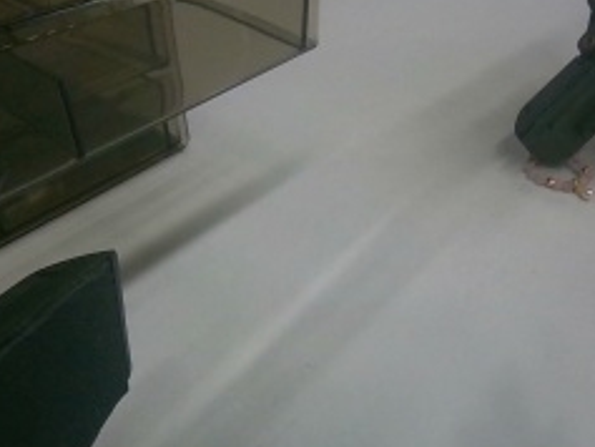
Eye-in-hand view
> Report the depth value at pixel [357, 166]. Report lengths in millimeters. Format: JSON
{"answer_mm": 235}
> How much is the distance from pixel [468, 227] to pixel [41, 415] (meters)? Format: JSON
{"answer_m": 0.170}
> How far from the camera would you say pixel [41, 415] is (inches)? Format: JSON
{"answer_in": 2.8}
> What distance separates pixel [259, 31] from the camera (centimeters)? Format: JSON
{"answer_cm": 14.3}
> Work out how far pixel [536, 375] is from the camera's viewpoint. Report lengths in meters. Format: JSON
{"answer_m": 0.157}
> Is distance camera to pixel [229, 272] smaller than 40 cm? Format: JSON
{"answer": true}
